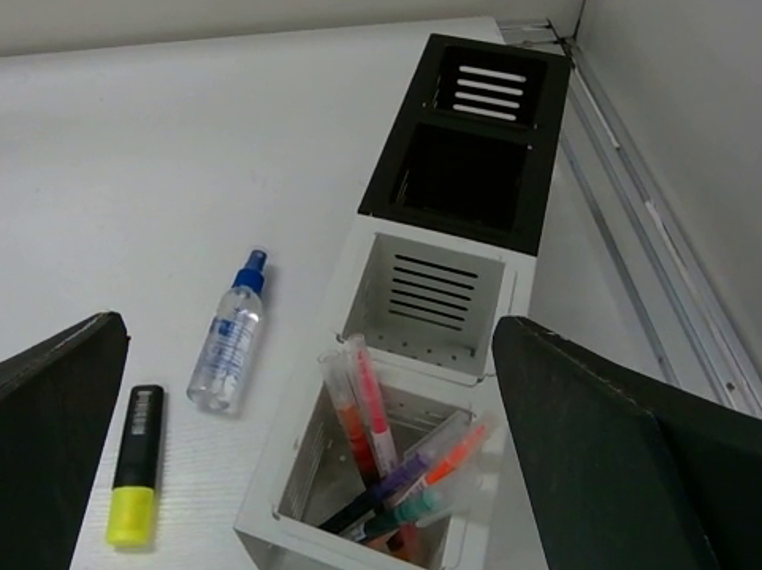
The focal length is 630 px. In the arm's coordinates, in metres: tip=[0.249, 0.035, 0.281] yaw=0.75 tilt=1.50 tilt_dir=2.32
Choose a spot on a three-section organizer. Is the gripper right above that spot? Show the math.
Three-section organizer: at (342, 569)
Going straight down, the gripper lands at: (332, 538)
Error right in the picture ≈ 0.006 m
Error up in the picture ≈ -0.026 m
Picture right, in the arm's axes = (cos(yaw), sin(yaw)) = (cos(0.75), sin(0.75)) = (0.732, 0.682)
Picture up, in the arm's axes = (-sin(yaw), cos(yaw)) = (-0.682, 0.732)
Move = error right * picture right + error up * picture up = 0.006 * (0.732, 0.682) + (-0.026) * (-0.682, 0.732) = (0.022, -0.015) m
Goal = tip + move = (0.249, 0.035) + (0.022, -0.015) = (0.271, 0.020) m
Distance to move = sqrt(0.022^2 + (-0.015)^2) = 0.027 m
Lined up (within 0.02 m)? 0.027 >= 0.02, so no
